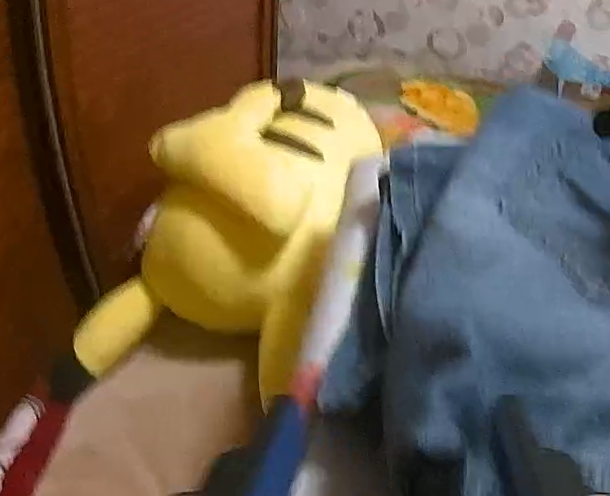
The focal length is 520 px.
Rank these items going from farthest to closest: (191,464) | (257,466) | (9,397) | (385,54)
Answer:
(385,54)
(9,397)
(191,464)
(257,466)

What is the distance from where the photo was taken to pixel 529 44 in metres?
1.802

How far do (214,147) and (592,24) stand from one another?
6.059 ft

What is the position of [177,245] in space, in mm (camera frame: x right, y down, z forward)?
(-128, -4, 509)

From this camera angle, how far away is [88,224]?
2.184 feet

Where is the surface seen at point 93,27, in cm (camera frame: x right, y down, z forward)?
(-28.1, -28.1, 58.2)

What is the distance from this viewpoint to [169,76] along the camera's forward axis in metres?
0.796

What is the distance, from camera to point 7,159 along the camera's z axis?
0.536 m

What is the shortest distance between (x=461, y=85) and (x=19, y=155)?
1.085m

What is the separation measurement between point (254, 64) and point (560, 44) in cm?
133.8

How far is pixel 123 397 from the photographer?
48.8 cm

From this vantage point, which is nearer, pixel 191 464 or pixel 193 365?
pixel 191 464

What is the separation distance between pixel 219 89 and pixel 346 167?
0.454 m

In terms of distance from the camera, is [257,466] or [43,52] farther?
[43,52]

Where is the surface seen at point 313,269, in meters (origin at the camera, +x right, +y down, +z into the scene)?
(0.008, 0.021, 0.508)

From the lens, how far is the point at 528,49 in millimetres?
1814

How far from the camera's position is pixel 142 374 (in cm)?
51.4

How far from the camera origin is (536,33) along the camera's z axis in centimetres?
176.6

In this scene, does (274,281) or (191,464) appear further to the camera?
(274,281)

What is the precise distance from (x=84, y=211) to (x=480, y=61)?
5.717 ft

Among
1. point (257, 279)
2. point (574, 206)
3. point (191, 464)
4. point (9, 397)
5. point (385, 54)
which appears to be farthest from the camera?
point (385, 54)

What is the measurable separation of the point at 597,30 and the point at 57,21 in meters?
1.933

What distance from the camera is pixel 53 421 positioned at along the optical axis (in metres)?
0.461
